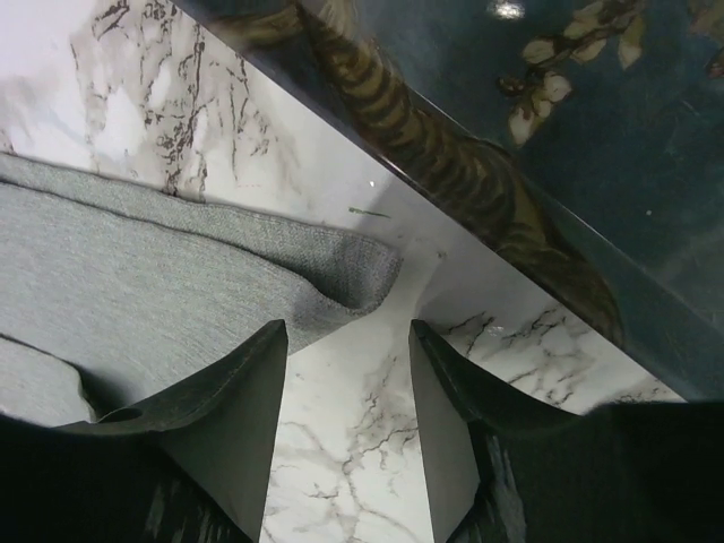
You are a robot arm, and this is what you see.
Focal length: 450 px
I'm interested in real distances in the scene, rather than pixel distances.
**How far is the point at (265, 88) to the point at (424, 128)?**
They're about 5.2 centimetres apart.

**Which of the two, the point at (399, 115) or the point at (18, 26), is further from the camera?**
The point at (18, 26).

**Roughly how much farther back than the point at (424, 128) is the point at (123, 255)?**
10.1 centimetres farther.

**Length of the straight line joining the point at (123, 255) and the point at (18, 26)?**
Best guess: 9.3 centimetres.

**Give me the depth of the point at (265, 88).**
12.6 centimetres from the camera.

